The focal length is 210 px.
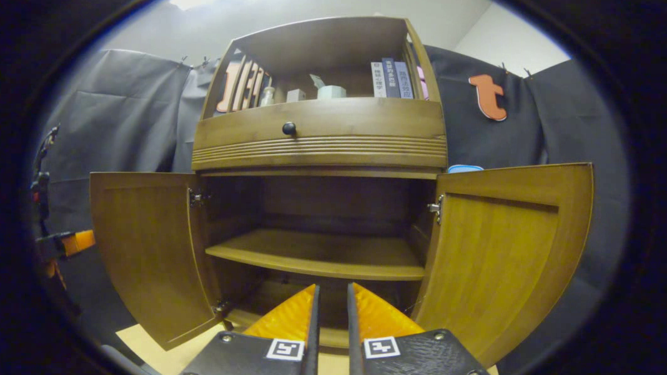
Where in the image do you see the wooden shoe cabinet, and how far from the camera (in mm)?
(318, 136), 327 mm

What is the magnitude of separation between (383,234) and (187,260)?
0.557 meters

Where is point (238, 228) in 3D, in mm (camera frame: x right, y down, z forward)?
(-292, 137, 554)

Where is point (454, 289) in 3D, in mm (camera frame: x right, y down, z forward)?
(168, 154, 204)

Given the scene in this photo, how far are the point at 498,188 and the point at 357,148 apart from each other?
8.67 inches

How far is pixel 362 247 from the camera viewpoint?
491 mm

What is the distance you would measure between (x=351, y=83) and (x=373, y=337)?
28.92 inches

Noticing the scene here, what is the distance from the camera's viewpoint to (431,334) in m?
0.057

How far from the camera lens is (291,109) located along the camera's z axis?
33.7 centimetres

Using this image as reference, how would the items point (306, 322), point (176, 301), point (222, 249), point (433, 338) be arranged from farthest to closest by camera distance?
1. point (222, 249)
2. point (176, 301)
3. point (306, 322)
4. point (433, 338)

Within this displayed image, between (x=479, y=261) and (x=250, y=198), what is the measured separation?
64.1 cm

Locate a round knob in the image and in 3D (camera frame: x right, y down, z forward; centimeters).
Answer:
(288, 128), at (-7.5, -11.3, 31.9)

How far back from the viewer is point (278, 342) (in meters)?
0.060

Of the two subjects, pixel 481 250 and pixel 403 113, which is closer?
pixel 481 250

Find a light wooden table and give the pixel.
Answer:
(150, 347)

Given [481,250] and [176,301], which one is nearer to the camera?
[481,250]

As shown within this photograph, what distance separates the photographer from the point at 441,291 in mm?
243

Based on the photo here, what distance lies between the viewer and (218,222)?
46.6cm

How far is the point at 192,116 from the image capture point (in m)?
0.637

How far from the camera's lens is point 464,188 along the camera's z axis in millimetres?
222
